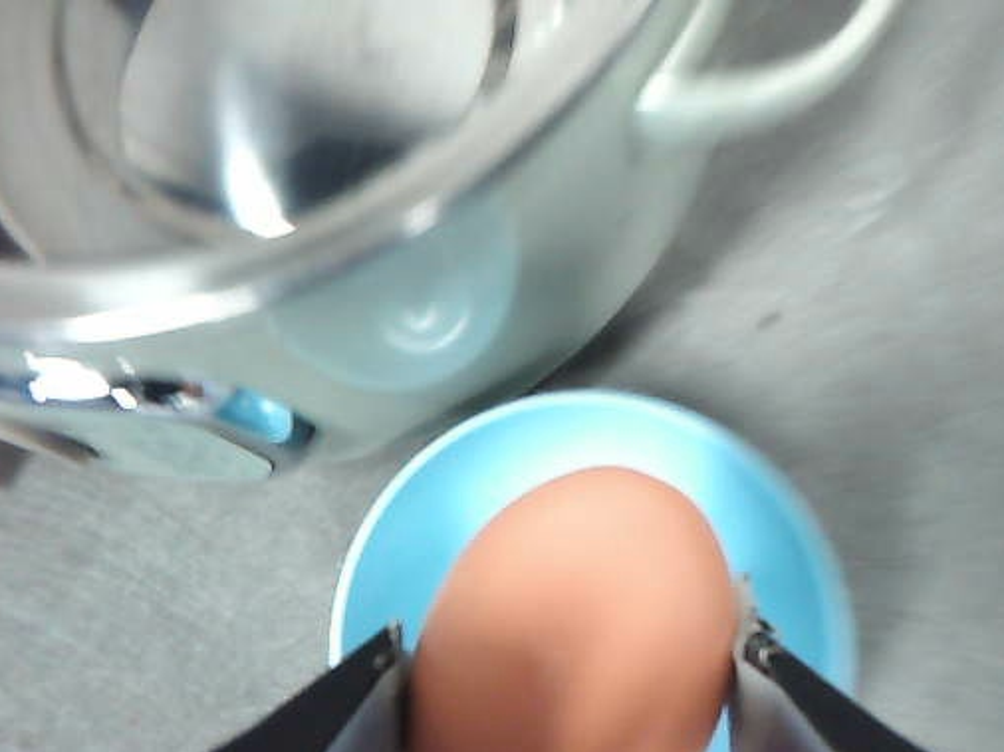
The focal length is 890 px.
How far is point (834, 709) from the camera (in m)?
0.10
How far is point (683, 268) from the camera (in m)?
0.28
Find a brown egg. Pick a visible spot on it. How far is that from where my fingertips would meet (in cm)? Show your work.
Where the fingertips would meet: pixel (568, 646), depth ≈ 13.4 cm
Brown egg: pixel (574, 655), depth ≈ 10.8 cm
Forward = object depth - fingertip depth = 10.8 - 13.4 = -2.6 cm
Right of the fingertips ≈ 0.1 cm
Down from the fingertips ≈ -0.4 cm
Total distance = √(forward² + right² + down²) = √((-2.6)² + 0.1² + (-0.4)²) = 2.6 cm
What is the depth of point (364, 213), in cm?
14.7
